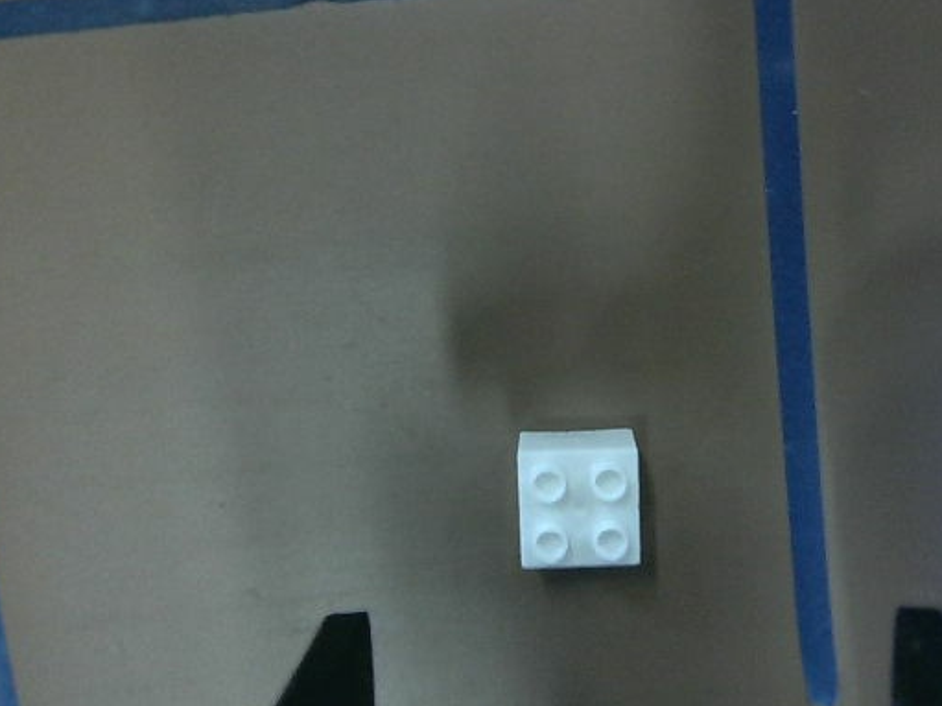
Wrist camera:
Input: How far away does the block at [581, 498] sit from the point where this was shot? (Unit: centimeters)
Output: 22.8 cm
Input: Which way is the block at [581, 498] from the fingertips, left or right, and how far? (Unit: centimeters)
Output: 1.0 cm left
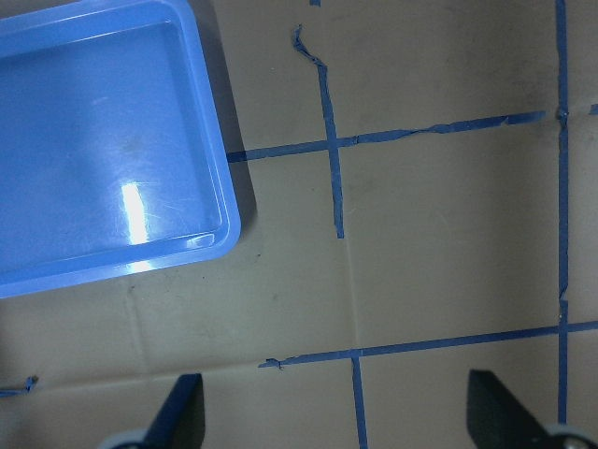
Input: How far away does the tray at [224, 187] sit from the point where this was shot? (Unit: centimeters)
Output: 43.5 cm
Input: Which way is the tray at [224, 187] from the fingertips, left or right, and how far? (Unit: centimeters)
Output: 8.9 cm left
